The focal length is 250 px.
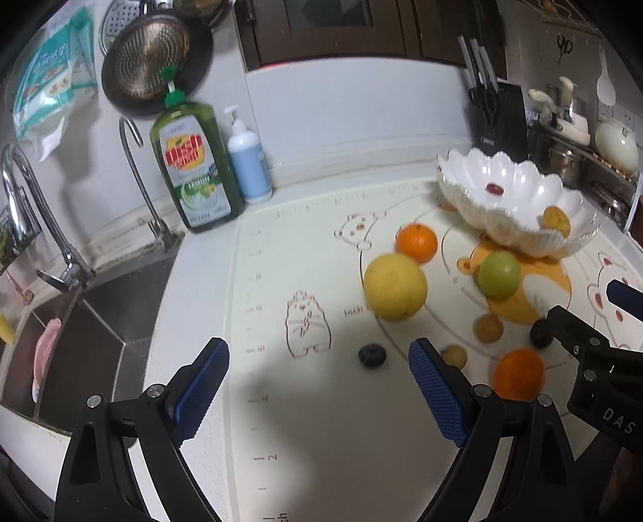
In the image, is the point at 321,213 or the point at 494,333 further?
the point at 321,213

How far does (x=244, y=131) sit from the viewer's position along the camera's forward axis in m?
0.35

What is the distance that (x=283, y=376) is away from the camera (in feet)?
0.62

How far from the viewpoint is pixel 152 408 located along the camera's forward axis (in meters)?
0.06

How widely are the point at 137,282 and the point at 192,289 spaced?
228 millimetres

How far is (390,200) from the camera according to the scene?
0.38 m

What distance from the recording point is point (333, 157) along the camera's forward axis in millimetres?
463

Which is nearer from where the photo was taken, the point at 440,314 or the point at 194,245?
the point at 440,314

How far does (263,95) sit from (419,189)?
336 mm

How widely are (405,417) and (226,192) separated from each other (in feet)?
1.28

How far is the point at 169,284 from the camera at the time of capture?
307 millimetres

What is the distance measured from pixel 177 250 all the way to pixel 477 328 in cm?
45.8

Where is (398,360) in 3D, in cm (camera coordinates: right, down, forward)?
(6.5, 7.2, 18.5)

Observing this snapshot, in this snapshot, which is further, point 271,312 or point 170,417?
point 271,312

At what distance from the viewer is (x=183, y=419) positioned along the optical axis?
0.203 ft

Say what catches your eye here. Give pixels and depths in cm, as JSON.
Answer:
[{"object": "mat", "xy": [322, 442], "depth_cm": 14.6}, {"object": "counter", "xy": [193, 281], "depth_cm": 30.1}]

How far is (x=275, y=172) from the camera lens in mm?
459

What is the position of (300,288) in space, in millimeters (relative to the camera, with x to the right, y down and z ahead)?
(-19, 17, 262)
